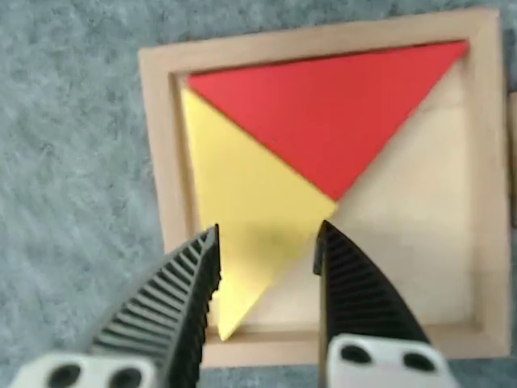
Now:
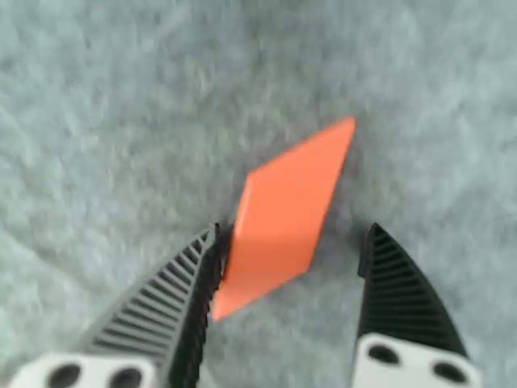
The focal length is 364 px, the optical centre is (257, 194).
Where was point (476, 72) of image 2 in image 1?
out of view
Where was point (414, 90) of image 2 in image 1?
out of view
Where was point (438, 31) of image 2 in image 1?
out of view
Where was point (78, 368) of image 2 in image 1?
on the gripper
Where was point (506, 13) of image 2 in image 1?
out of view
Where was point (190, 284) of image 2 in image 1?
on the gripper
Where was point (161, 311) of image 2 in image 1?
on the gripper
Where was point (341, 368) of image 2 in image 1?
out of view
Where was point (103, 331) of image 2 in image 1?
on the gripper
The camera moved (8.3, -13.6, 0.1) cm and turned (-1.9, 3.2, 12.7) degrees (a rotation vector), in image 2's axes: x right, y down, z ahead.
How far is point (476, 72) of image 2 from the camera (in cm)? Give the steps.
Same point in image 1: out of view, so can't triangulate
Depth ≈ 11.4 cm
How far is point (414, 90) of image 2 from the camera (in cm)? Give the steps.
Same point in image 1: out of view, so can't triangulate
Depth ≈ 11.5 cm
